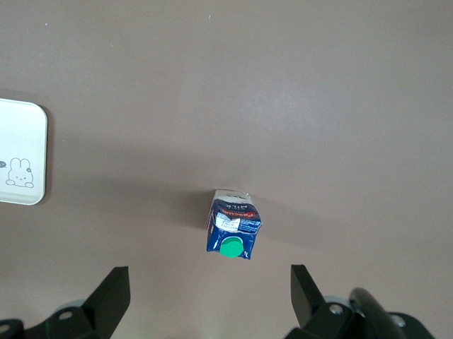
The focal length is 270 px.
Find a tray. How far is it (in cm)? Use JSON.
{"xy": [22, 152], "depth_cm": 58.0}
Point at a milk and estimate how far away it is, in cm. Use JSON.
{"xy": [232, 229], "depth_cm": 39.3}
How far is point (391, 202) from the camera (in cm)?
59.1
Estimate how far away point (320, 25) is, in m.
0.535
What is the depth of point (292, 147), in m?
0.575
